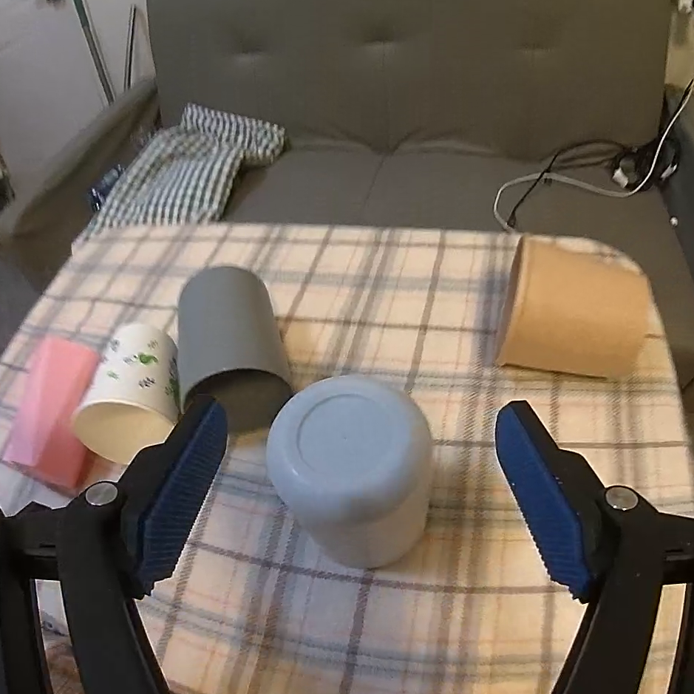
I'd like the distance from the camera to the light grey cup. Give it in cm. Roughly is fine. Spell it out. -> twenty-five centimetres
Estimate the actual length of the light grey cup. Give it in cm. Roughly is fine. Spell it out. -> eleven centimetres
